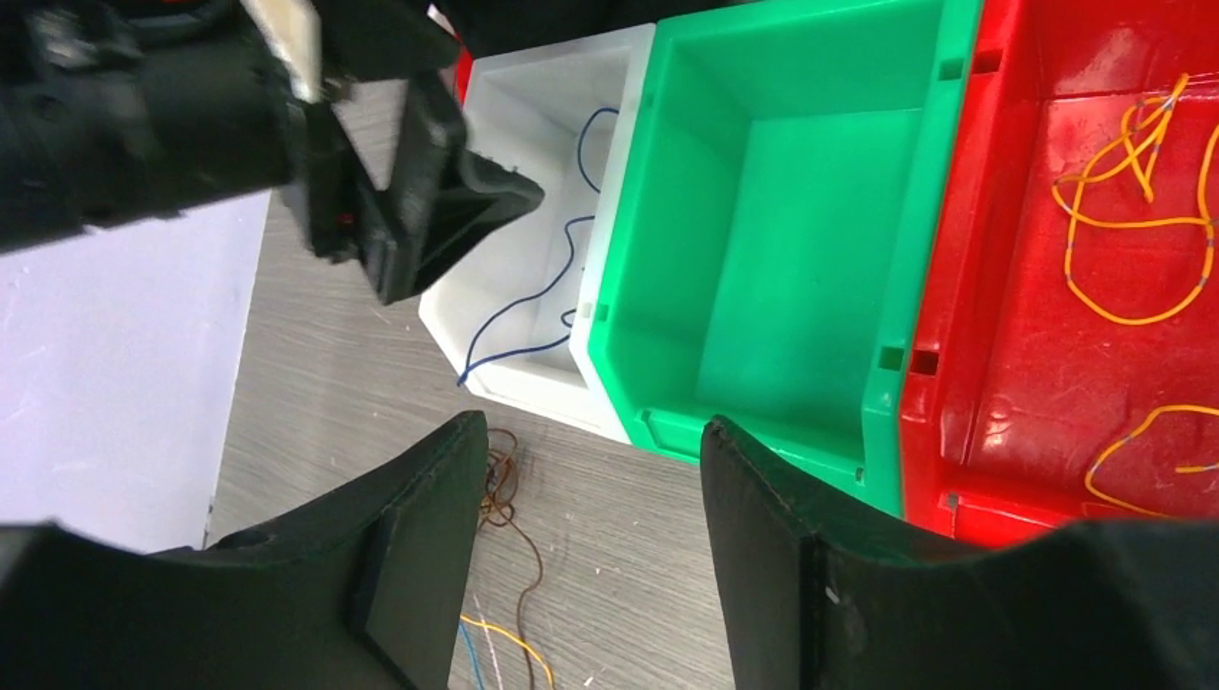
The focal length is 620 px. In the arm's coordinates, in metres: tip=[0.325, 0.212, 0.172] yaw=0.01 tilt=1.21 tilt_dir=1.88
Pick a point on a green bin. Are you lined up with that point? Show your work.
Green bin: pixel (755, 315)
Where the gripper would land if lowered straight down: (816, 459)
Error right in the picture: about -0.022 m
Error up in the picture: about 0.069 m
Picture right, in the arm's axes = (cos(yaw), sin(yaw)) = (cos(0.01), sin(0.01)) = (1.000, 0.010)
Picture up, in the arm's axes = (-sin(yaw), cos(yaw)) = (-0.010, 1.000)
Move = error right * picture right + error up * picture up = -0.022 * (1.000, 0.010) + 0.069 * (-0.010, 1.000) = (-0.023, 0.069) m
New position = tip + move = (0.325, 0.212) + (-0.023, 0.069) = (0.302, 0.281) m
Length of the move = sqrt((-0.023)^2 + 0.069^2) = 0.073 m
Lined up (within 0.02 m)? 0.073 >= 0.02, so no
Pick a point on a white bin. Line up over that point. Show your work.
White bin: pixel (539, 89)
Where the gripper would land if lowered straight down: (816, 459)
Error right in the picture: about -0.107 m
Error up in the picture: about 0.195 m
Picture right, in the arm's axes = (cos(yaw), sin(yaw)) = (cos(0.01), sin(0.01)) = (1.000, 0.010)
Picture up, in the arm's axes = (-sin(yaw), cos(yaw)) = (-0.010, 1.000)
Move = error right * picture right + error up * picture up = -0.107 * (1.000, 0.010) + 0.195 * (-0.010, 1.000) = (-0.109, 0.194) m
New position = tip + move = (0.325, 0.212) + (-0.109, 0.194) = (0.216, 0.406) m
Length of the move = sqrt((-0.109)^2 + 0.194^2) = 0.223 m
Lined up already (within 0.02 m)? 0.223 >= 0.02, so no
